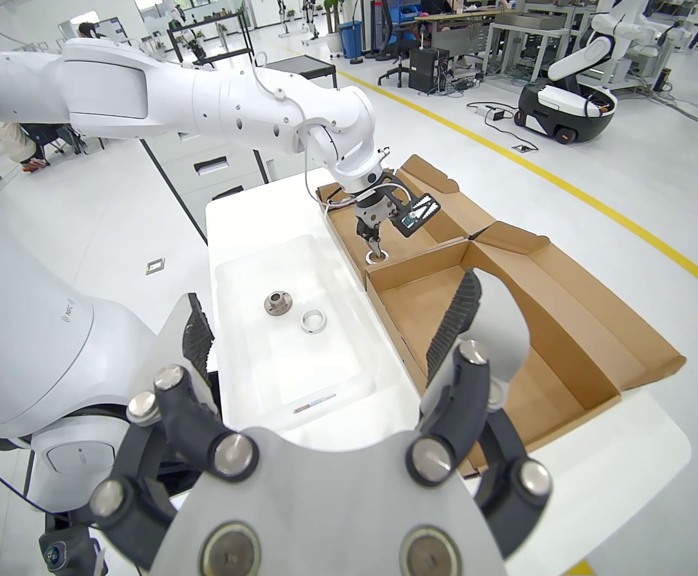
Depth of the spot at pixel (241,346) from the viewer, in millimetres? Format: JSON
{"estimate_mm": 478}
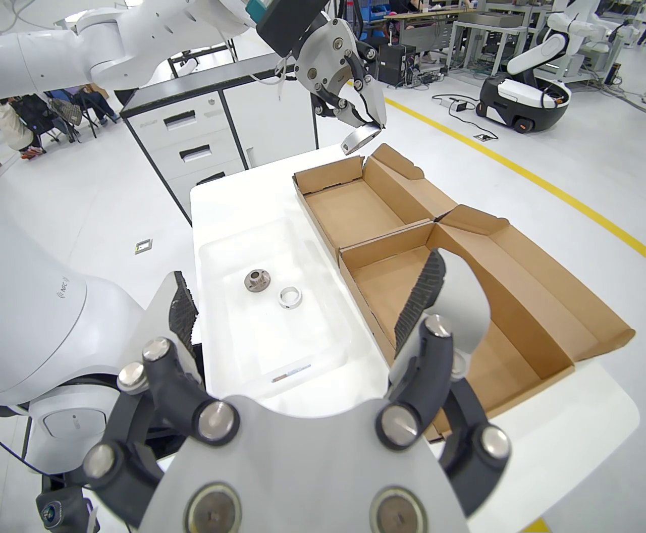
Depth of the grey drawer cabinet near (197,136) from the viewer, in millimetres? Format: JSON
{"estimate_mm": 990}
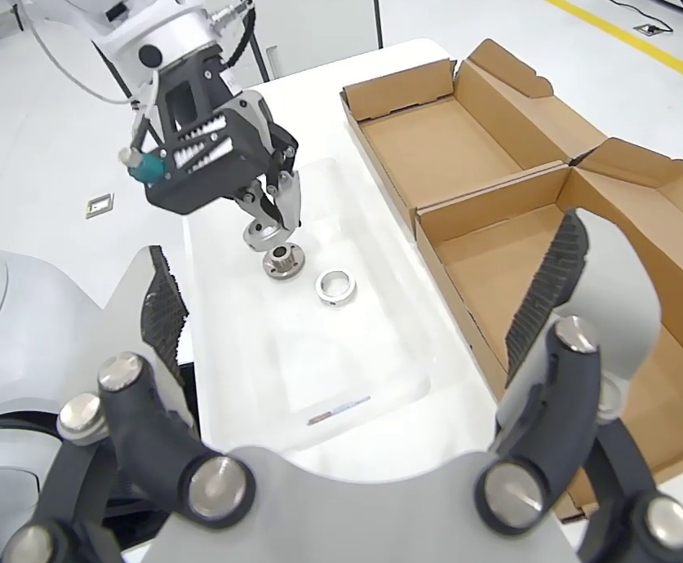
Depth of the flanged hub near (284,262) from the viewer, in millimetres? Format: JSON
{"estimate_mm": 515}
